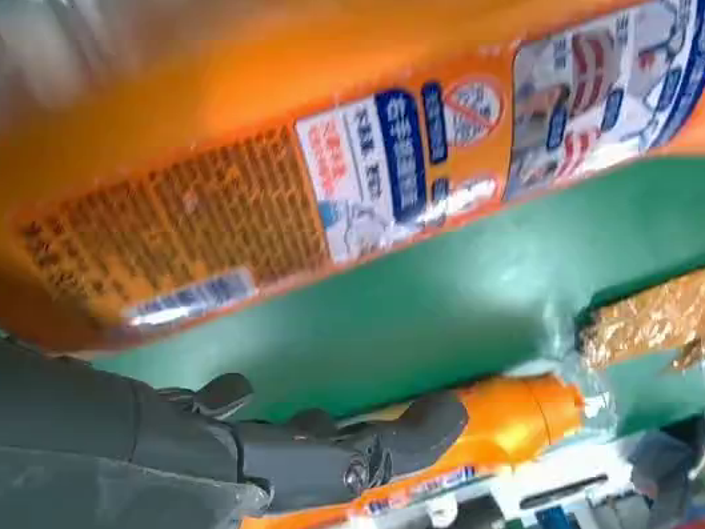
Please estimate how far the spot at x=473, y=516 lies from the spot at x=641, y=173. I need it in centimetres. Return JSON.

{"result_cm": 75.4}

Please estimate how far the spot at x=704, y=439 lies from the spot at x=533, y=435. I need it in centimetres. Return JSON.

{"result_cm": 46.8}

Please estimate how far the spot at x=257, y=368 lies from the spot at x=684, y=168. I need it in centimetres. Return JSON.

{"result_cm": 25.0}

Does the gap between the lens and the spot at x=473, y=516 exceed 180 centimetres? Return JSON.

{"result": false}

hey which is further back, the spot at x=257, y=368 or the spot at x=704, y=439
Return JSON.

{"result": "spot at x=704, y=439"}

What's farther from the viewpoint: the spot at x=641, y=173 or the spot at x=533, y=435? Return JSON.

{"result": "spot at x=533, y=435"}

